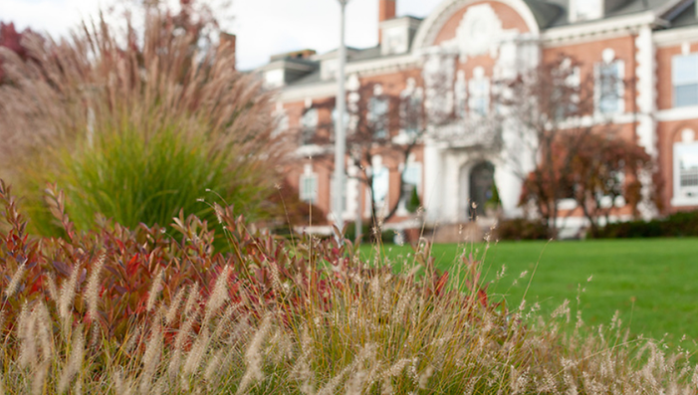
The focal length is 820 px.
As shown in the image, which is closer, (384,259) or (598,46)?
(384,259)

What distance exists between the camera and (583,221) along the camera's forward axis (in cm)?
2443

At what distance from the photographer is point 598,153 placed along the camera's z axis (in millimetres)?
21244

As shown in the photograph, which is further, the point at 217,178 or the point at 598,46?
the point at 598,46

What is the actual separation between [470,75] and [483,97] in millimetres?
1971

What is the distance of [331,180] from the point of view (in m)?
31.3

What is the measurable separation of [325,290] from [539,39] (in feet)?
80.6

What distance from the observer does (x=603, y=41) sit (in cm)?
2576

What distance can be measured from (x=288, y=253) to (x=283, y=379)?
92 centimetres

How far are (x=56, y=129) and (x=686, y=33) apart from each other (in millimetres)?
22976

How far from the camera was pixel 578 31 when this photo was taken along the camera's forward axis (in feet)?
85.0

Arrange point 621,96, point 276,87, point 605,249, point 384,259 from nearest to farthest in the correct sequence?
point 384,259, point 276,87, point 605,249, point 621,96

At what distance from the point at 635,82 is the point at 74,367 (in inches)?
918

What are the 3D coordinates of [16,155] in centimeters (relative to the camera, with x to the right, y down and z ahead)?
(-259, -33, 637)

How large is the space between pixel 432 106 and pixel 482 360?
887 inches

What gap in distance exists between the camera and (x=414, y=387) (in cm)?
265

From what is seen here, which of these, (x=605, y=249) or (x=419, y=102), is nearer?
(x=605, y=249)

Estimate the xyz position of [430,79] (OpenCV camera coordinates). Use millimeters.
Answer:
(2522, -3660, 25389)

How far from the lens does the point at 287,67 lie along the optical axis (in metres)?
35.0

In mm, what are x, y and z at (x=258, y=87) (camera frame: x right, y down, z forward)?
(-663, -809, 6002)

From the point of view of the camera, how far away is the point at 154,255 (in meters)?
3.43

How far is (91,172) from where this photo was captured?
4.77 m

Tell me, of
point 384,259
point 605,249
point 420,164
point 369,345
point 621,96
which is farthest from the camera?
point 420,164
